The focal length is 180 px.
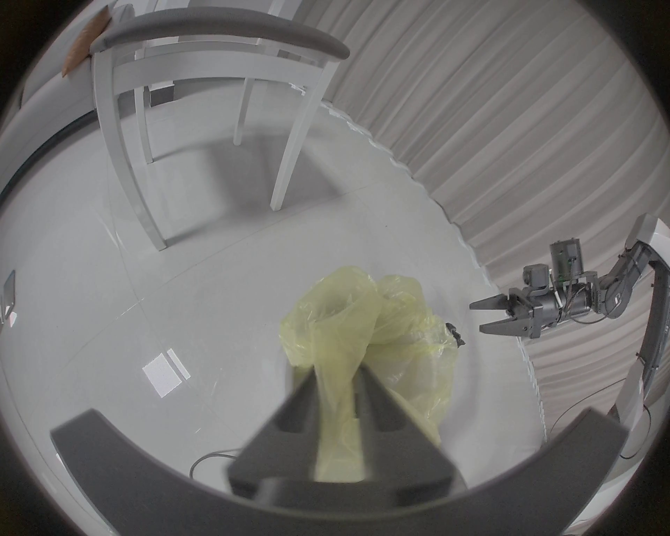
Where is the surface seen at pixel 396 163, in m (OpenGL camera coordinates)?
(0.444, 0.747, -1.144)

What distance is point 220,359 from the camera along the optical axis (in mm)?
309

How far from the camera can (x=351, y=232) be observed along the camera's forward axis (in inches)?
24.66

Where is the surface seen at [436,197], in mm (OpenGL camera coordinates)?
(697, 482, -1093)

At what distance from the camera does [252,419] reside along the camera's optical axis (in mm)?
282

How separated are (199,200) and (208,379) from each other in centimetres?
46.0

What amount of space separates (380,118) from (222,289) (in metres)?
1.434

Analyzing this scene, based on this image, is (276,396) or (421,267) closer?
(276,396)

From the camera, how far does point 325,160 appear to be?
30.01 inches

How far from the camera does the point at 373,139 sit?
1136 mm

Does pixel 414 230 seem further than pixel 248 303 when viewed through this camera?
Yes

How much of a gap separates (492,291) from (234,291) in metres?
1.543

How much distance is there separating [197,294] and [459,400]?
94.1 cm

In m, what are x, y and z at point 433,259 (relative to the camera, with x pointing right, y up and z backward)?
(0.482, 0.042, -0.809)

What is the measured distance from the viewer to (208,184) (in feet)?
1.490

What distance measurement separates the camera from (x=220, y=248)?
404 mm

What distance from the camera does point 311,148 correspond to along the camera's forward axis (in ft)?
2.508

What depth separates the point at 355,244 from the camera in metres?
0.610

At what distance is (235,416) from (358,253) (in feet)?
1.835

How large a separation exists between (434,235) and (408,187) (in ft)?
1.185

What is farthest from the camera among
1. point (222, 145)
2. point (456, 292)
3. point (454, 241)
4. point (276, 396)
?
point (454, 241)

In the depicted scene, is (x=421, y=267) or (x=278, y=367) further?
(x=421, y=267)

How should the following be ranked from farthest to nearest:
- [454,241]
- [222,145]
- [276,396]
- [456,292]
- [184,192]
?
[454,241] → [456,292] → [222,145] → [184,192] → [276,396]
